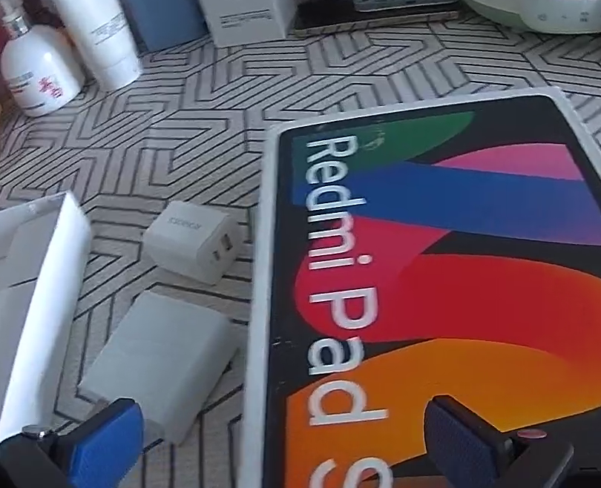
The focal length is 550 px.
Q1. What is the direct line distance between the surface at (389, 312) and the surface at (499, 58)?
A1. 282 mm

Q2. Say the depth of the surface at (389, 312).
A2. 206 mm

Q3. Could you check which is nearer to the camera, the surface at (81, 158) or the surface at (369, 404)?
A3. the surface at (369, 404)

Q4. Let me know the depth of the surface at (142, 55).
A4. 541 mm

